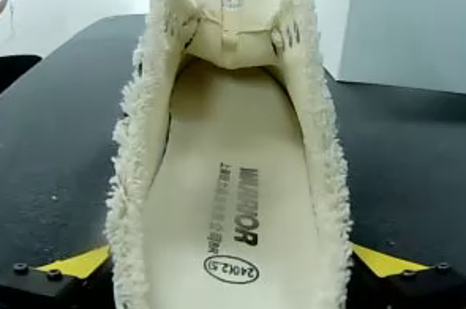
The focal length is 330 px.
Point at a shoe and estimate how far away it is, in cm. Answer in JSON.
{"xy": [229, 219], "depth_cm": 11.4}
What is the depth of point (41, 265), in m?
0.117
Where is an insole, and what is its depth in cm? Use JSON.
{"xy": [234, 271], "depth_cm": 9.4}
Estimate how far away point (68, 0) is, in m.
1.202
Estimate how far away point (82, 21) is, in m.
1.254
